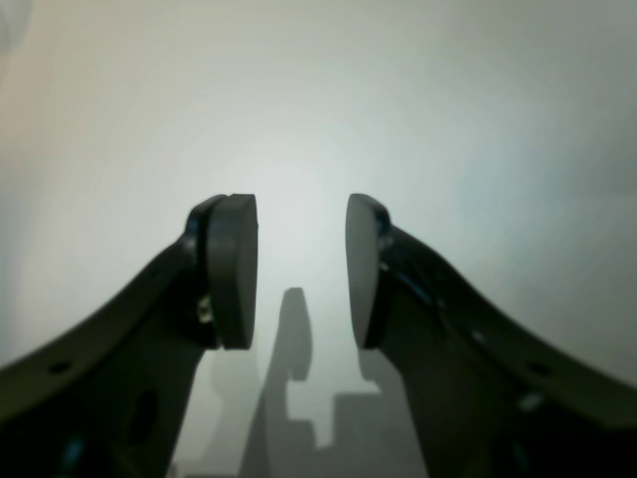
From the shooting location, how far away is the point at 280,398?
0.184 metres

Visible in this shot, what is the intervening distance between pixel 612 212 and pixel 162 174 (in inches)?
10.10

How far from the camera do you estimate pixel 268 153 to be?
0.211m

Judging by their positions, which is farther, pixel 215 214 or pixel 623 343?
pixel 623 343

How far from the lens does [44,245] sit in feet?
0.665

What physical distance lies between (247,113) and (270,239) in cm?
7.8

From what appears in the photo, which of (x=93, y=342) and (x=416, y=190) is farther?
(x=416, y=190)

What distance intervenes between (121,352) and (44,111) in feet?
0.743

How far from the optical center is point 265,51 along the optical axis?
225mm

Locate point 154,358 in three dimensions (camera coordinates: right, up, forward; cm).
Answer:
(-3.2, -2.3, 7.1)

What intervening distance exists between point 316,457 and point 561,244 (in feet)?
0.562

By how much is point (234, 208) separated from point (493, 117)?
187 millimetres

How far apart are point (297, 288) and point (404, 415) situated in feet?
0.273

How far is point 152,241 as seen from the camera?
0.204 metres

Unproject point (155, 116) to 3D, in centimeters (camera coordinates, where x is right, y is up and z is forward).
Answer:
(-9.7, 7.3, 21.7)

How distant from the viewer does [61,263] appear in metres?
0.202

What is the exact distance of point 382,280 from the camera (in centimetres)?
8.2

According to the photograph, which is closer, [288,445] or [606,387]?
[606,387]

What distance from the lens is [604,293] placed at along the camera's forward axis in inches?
7.58

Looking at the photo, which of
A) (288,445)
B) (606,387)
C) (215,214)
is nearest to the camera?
(606,387)

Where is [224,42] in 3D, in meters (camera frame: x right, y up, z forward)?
(-0.059, 0.122, 0.227)

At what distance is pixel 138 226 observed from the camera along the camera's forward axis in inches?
8.08

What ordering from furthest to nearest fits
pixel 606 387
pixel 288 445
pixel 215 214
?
pixel 288 445, pixel 215 214, pixel 606 387
